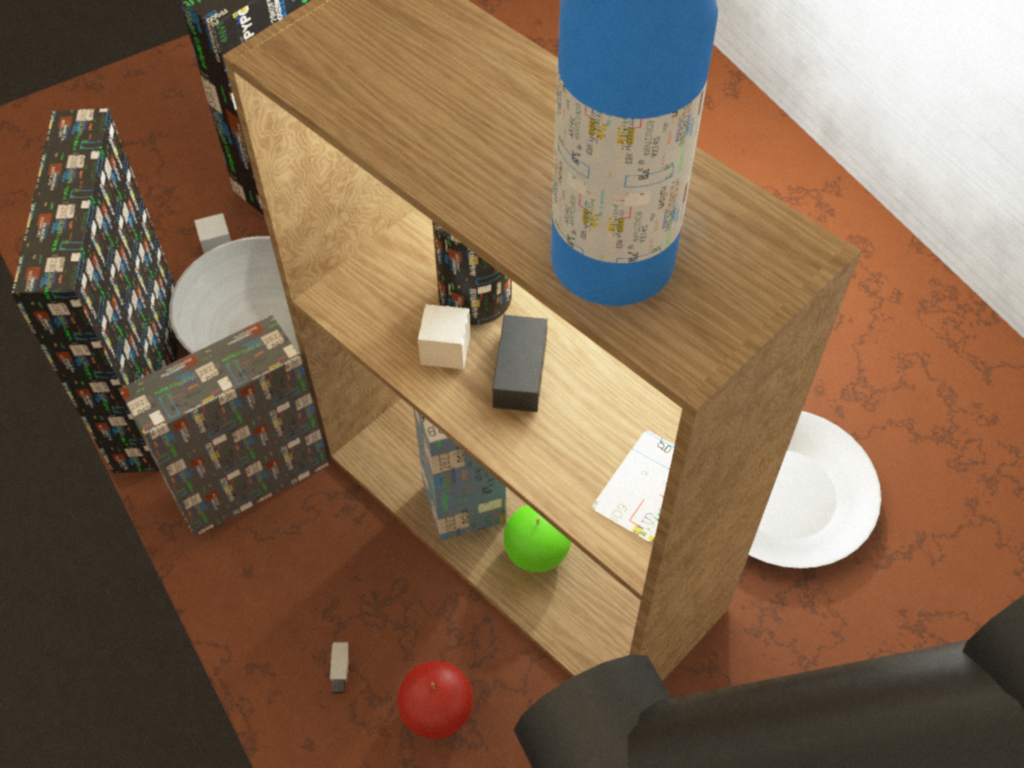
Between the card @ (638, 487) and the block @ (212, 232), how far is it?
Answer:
70.6 centimetres
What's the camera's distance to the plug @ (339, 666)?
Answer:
115.0 centimetres
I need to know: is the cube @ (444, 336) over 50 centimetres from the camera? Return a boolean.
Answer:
true
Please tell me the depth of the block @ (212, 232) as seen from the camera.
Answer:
141.9 centimetres
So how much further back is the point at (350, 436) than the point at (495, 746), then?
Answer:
16.8 centimetres
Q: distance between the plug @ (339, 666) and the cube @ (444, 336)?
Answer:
36.8 centimetres
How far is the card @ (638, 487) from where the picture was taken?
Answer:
94.7 centimetres
